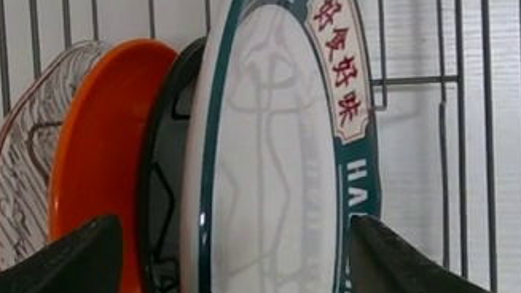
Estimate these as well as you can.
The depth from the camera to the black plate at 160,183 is 22.5 cm.
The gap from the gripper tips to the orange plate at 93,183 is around 9.6 cm.
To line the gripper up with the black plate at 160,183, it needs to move 2.8 cm left.
